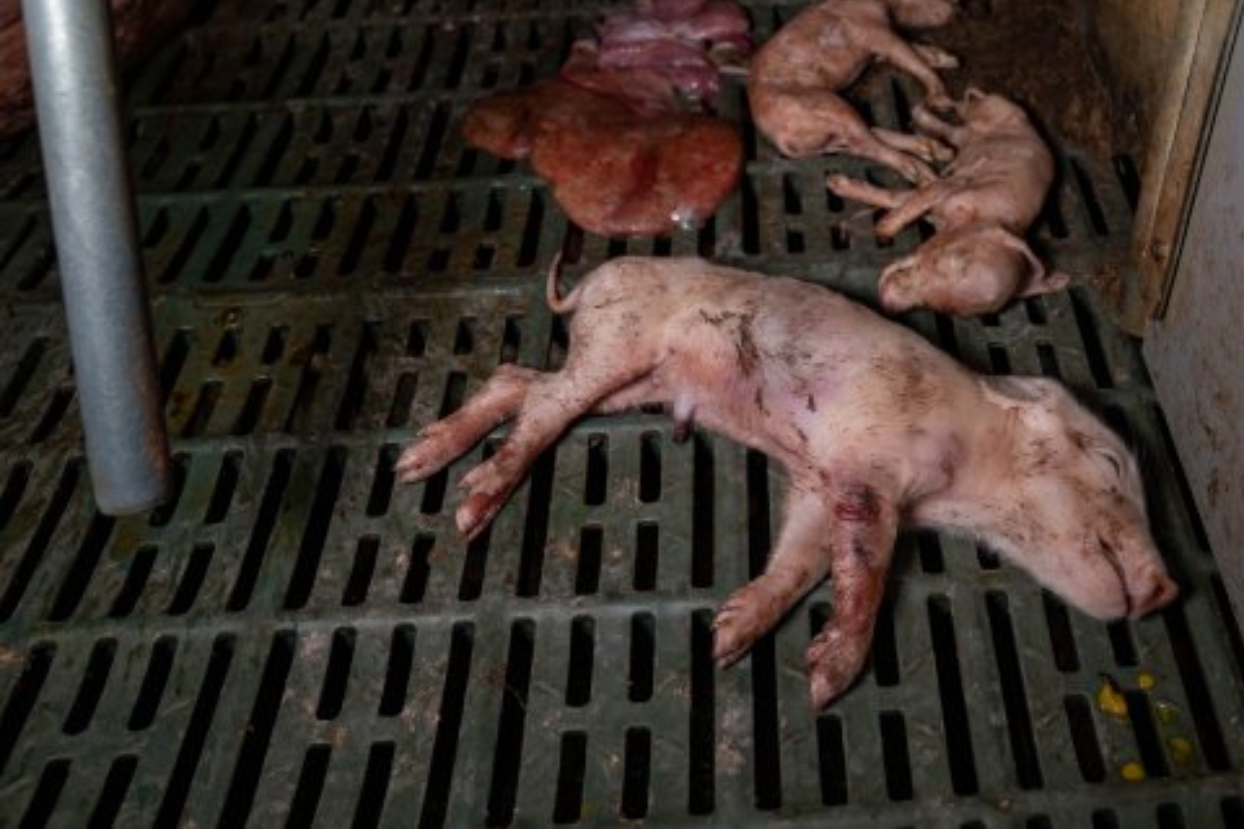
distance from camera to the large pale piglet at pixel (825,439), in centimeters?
95.5 cm
